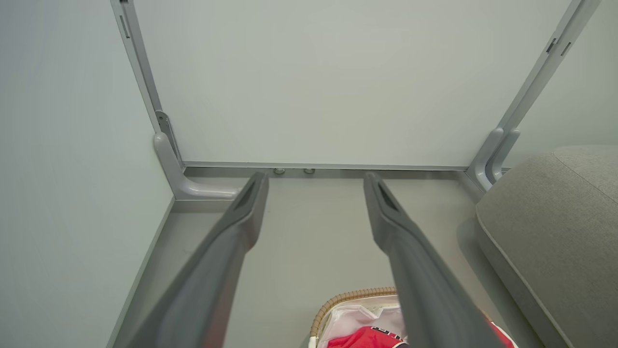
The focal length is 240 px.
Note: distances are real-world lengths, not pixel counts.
A straight line from the spot at pixel (x=542, y=17) to the spot at pixel (x=476, y=20) would be 17.2 centimetres long.
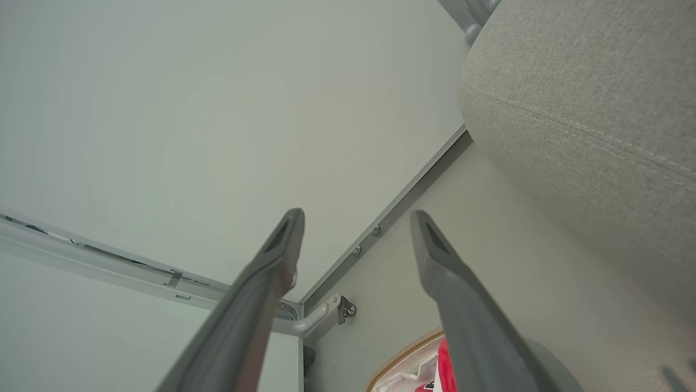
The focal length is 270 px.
A straight line from the spot at pixel (x=374, y=357) to the spot at pixel (x=574, y=304) would be 45.6 centimetres long.
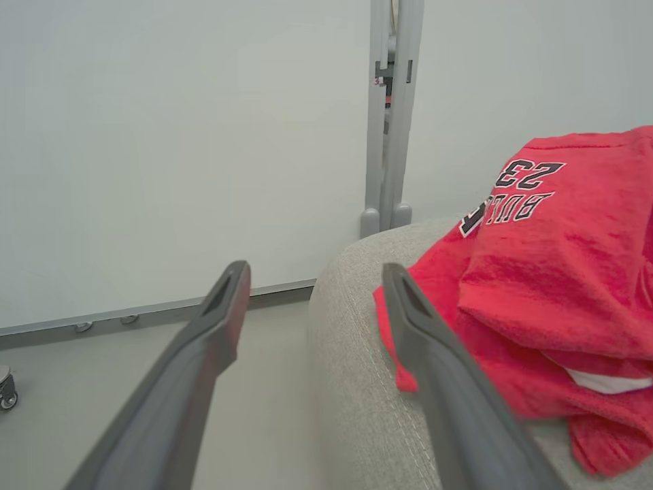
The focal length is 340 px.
A straight line from the spot at pixel (x=504, y=378) to the spot at pixel (x=96, y=365) would be 74.5 centimetres long.
